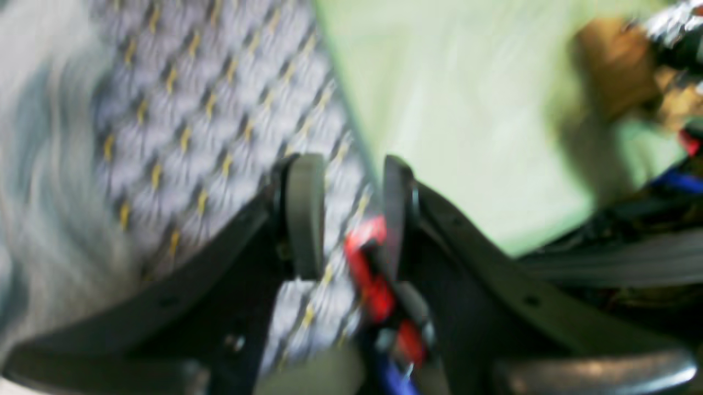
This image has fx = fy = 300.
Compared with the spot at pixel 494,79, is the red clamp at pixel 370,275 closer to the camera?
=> Yes
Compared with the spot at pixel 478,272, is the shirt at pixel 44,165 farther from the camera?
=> Yes
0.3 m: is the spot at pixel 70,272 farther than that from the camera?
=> No
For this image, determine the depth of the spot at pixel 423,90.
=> 257 mm
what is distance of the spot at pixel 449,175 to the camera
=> 246 mm
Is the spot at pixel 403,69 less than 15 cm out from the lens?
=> No
